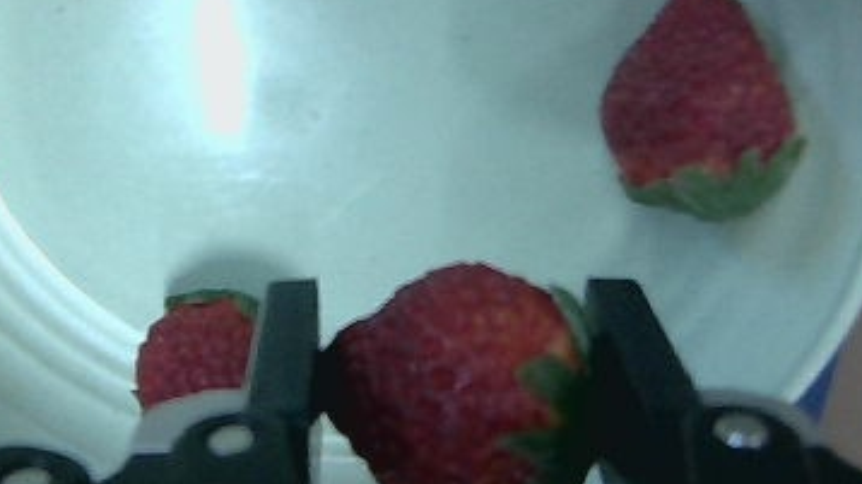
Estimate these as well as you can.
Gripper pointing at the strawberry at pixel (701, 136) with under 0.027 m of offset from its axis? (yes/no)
No.
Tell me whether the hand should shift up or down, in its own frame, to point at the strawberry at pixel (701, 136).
Up.
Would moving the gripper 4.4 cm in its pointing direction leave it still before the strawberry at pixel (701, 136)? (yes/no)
No.
